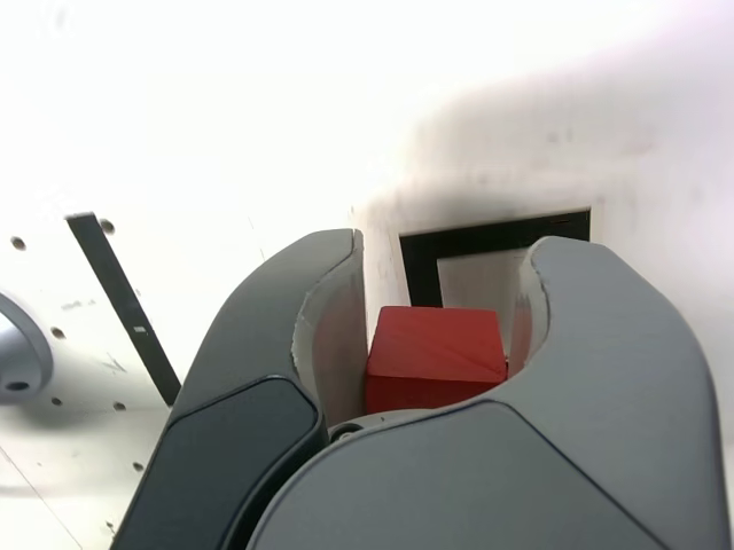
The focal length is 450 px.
The segment joining the surface at (46,304) and the surface at (108,166) has a length of 117 mm.
The vector from the surface at (371,86) to the surface at (555,203) has a length of 107 mm.
In camera coordinates, the surface at (371,86) has a depth of 207 mm.
